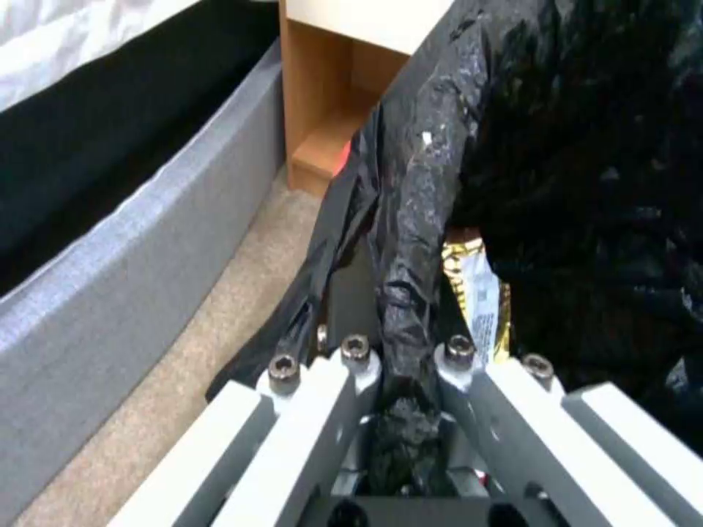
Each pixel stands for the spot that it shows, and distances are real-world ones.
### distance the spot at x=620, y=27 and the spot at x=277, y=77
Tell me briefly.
It's about 61.8 centimetres.

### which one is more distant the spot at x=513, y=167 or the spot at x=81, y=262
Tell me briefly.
My answer is the spot at x=81, y=262.

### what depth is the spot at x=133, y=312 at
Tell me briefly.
46.7 centimetres.

